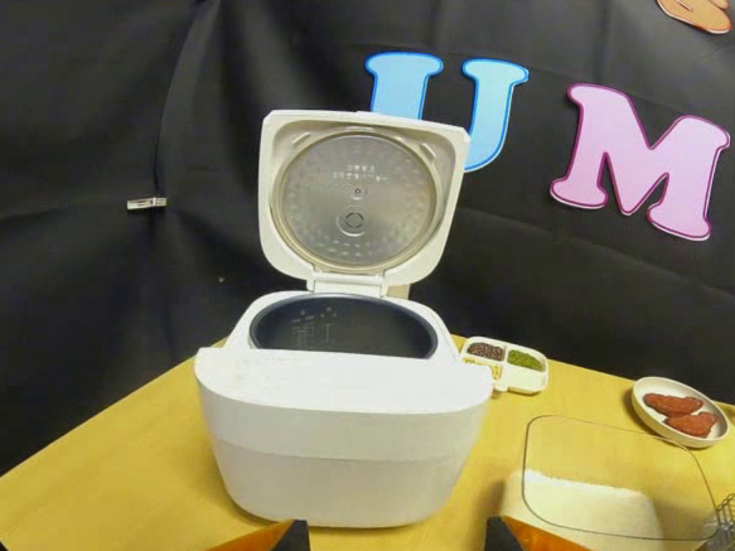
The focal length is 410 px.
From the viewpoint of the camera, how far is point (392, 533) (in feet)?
1.005

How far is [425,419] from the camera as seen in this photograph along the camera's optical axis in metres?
0.247

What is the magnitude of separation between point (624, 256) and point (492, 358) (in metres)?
0.358

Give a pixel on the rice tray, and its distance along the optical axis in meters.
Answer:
[618, 493], 0.331 meters

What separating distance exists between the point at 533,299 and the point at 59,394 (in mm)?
1084

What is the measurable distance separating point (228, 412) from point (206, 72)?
0.979 metres

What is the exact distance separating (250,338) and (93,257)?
649 millimetres

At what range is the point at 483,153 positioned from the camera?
74.7 centimetres

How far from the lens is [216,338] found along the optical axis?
1.007 m

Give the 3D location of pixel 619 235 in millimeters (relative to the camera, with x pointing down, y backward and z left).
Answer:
(-112, -676, -484)

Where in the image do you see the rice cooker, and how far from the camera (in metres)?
[341,424], 0.247 metres

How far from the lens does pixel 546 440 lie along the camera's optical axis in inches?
17.68

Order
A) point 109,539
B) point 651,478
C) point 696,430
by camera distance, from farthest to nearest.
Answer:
point 696,430 > point 651,478 > point 109,539

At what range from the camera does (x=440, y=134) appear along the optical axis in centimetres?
43.4

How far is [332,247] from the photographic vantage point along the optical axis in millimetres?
512

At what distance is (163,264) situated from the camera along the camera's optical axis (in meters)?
0.949

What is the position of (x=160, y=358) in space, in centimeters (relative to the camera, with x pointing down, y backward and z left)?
(23.3, -98.2, 57.2)

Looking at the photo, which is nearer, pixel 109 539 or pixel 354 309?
pixel 109 539

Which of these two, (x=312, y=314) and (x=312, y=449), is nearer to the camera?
(x=312, y=449)
